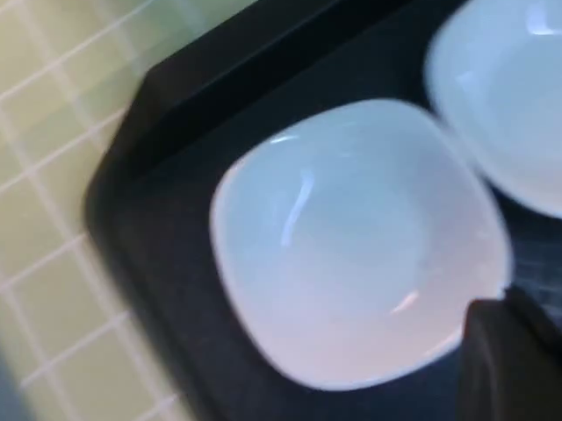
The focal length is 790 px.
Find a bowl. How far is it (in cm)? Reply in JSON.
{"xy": [360, 236], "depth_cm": 37.1}
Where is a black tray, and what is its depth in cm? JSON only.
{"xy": [321, 49], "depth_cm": 40.1}
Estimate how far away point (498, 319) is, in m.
0.109
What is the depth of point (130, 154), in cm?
39.1
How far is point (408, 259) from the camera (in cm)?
36.5
